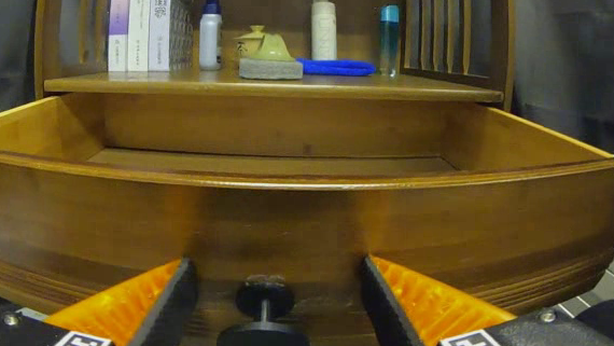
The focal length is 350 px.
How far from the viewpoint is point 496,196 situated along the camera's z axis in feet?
0.503

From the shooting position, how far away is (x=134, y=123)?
0.433 meters

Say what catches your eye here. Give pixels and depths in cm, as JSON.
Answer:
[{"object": "sponge", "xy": [270, 55], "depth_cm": 38.8}, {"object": "countertop", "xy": [429, 88], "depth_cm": 36.1}, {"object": "blue cloth", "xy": [336, 67], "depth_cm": 50.8}, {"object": "pump bottle", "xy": [324, 19], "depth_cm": 54.7}, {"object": "white bottle", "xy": [211, 35], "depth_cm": 49.9}, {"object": "blue bottle", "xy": [387, 38], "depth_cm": 57.1}]

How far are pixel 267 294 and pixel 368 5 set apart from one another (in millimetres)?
667

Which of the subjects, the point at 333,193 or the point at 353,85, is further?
the point at 353,85

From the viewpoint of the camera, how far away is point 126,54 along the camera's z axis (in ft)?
1.498

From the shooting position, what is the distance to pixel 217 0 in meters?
0.486

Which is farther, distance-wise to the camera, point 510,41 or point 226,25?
point 226,25

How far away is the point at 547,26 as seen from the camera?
90.2cm

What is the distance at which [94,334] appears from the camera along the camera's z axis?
0.086 meters

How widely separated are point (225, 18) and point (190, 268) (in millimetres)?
608

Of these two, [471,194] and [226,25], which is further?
[226,25]

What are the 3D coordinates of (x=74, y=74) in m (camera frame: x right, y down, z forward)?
(-0.295, -0.132, 0.362)

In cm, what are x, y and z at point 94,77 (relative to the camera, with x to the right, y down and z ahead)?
(-26.0, -12.5, 36.0)

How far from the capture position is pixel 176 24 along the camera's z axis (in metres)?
0.483

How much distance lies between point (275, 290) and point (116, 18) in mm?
501

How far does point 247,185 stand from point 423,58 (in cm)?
54.9

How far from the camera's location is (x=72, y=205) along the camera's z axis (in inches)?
5.44
